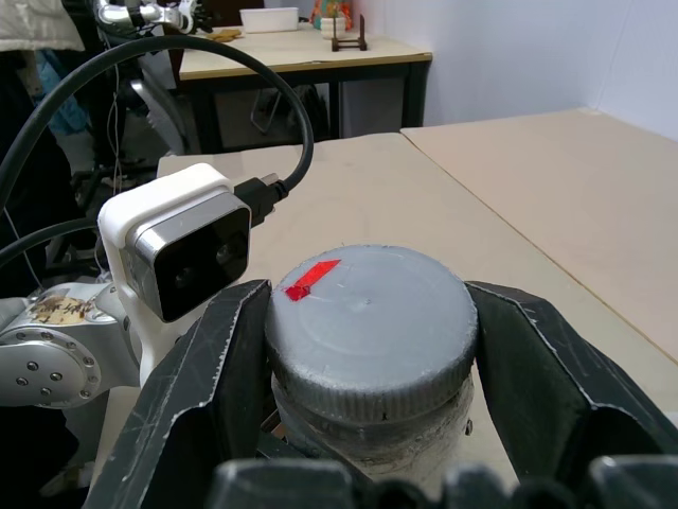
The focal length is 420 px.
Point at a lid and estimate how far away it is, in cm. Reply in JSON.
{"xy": [370, 319], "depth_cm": 8.9}
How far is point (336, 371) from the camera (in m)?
0.080
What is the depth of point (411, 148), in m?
0.678
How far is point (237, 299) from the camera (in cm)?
8.4
